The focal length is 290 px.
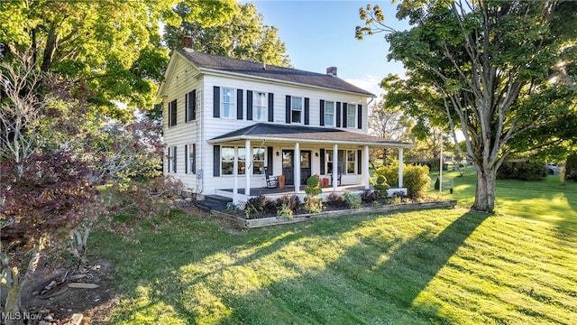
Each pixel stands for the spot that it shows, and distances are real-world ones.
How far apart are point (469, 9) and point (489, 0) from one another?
1.17 metres

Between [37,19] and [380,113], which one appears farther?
[380,113]

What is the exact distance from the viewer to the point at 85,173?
402cm

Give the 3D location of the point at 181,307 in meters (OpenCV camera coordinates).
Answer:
(-1.75, 2.37, 4.81)

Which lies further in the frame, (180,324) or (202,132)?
(202,132)

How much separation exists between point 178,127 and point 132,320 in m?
12.4

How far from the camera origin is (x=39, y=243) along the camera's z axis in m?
3.83

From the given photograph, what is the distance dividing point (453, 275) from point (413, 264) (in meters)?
0.89

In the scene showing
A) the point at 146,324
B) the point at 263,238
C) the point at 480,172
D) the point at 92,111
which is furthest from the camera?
the point at 480,172

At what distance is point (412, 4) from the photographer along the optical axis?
12117 millimetres

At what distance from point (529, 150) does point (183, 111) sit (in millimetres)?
16238

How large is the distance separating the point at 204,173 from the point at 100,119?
712 centimetres

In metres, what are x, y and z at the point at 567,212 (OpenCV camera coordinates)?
(13.87, 2.49, 14.61)

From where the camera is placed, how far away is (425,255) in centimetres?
802

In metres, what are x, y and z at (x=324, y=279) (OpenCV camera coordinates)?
(0.75, 2.46, 6.19)

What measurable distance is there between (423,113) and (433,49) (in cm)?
354

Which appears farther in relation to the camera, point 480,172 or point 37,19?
point 480,172

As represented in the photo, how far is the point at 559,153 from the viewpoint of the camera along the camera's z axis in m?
12.1

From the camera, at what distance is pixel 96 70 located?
42.5ft

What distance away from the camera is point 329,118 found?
654 inches

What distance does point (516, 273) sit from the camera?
721cm

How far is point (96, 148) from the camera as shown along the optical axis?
572 centimetres

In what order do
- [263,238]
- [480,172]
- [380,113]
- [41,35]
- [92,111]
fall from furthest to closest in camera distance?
[380,113]
[480,172]
[41,35]
[263,238]
[92,111]
